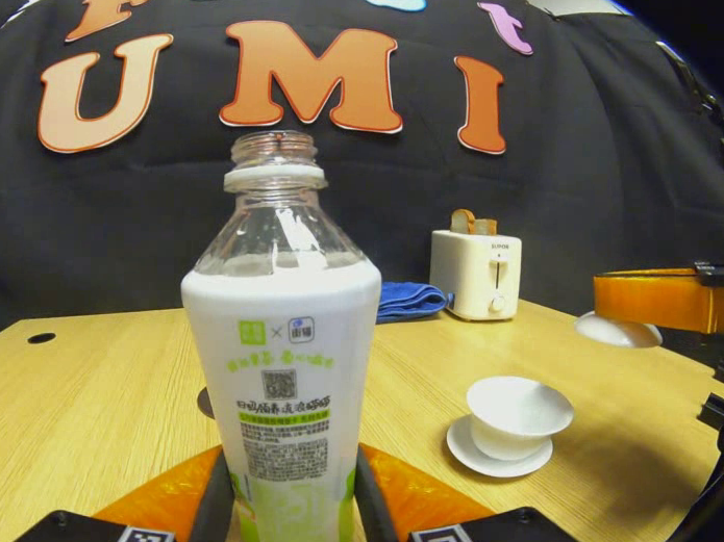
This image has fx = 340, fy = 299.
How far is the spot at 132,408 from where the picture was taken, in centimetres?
Around 23.2 centimetres.
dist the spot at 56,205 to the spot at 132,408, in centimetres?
Around 50.5 centimetres.
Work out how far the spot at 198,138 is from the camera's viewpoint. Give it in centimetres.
Around 50.8 centimetres.
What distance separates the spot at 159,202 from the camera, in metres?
Around 0.512 metres.
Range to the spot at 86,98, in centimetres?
Around 39.1 centimetres.
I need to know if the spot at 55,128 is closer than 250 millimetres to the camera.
No.
